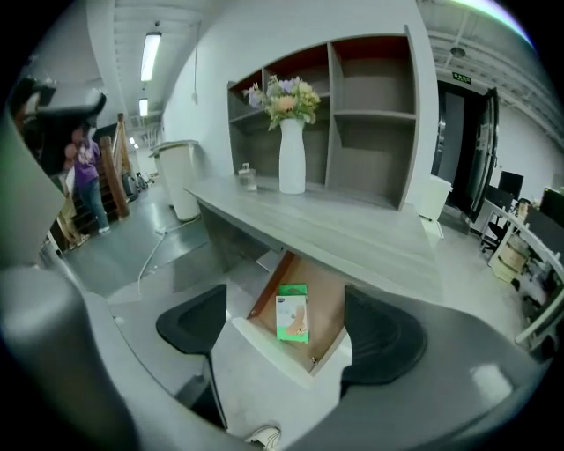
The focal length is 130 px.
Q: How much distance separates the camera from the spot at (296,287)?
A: Approximately 11.7 inches
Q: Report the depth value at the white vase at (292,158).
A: Approximately 15.4 inches
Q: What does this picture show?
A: A wide-angle view from a gripper facing a grey desk with an open drawer in a bright indoor office space.
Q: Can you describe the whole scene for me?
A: A grey wood-look desk stands against a white wall with shelves set behind it, and a vase of flowers and a small glass container sit on top. Below the desktop, an open drawer holds a green and white box, with two black gripper fingers in front of it. People stand near a staircase on the left, while a dark doorway and work desks are visible on the right.
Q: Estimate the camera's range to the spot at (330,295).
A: Approximately 10.4 inches
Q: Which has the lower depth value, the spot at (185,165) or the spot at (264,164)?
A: The spot at (264,164)
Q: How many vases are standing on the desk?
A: There is one vase on the desk.
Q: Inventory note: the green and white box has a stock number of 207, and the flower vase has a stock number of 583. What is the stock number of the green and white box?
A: The green and white box has stock number 207.
